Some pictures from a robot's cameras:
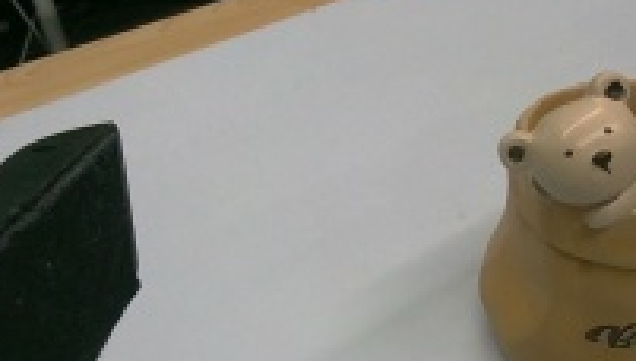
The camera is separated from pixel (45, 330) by 7.8 cm.
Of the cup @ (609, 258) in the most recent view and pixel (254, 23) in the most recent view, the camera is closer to the cup @ (609, 258) in the most recent view.
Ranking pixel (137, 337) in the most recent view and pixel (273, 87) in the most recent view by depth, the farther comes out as pixel (273, 87) in the most recent view.
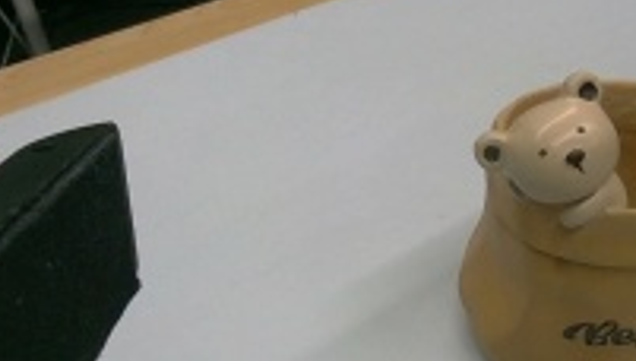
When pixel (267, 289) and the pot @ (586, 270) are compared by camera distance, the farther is pixel (267, 289).
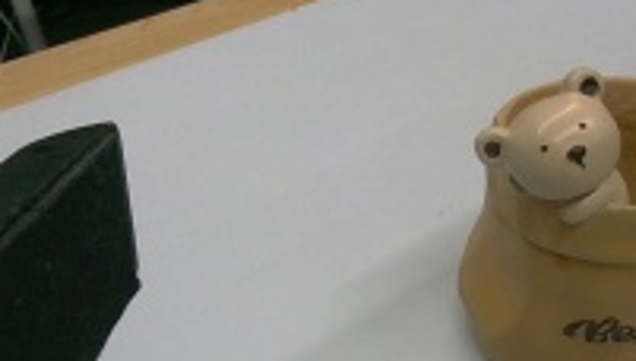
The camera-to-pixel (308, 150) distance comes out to 33.5 cm.
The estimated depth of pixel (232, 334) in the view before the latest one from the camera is 25.3 cm.
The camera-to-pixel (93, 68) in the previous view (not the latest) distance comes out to 46.4 cm.
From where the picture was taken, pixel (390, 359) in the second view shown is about 23.7 cm away.
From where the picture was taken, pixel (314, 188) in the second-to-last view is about 31.5 cm away.
